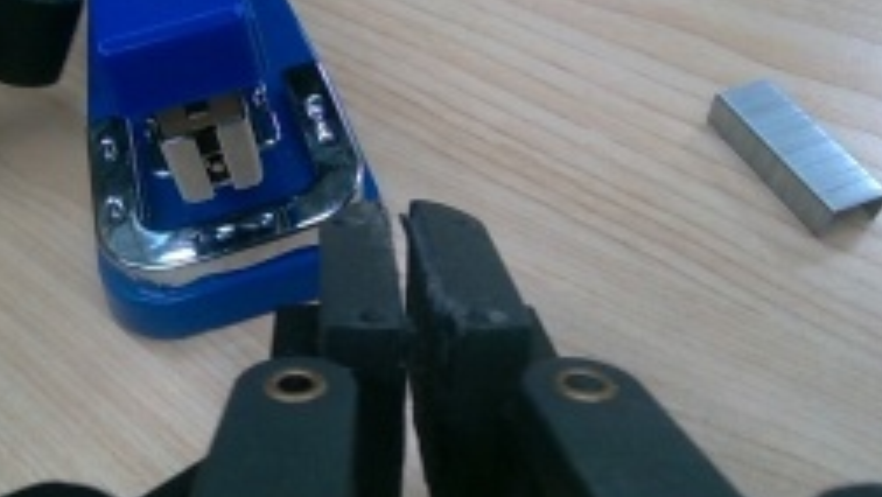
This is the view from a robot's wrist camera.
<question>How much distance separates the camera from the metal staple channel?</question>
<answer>Approx. 5.7 in</answer>
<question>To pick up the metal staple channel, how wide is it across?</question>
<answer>Approx. 0.6 in</answer>
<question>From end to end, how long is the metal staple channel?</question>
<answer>Approx. 1.3 in</answer>
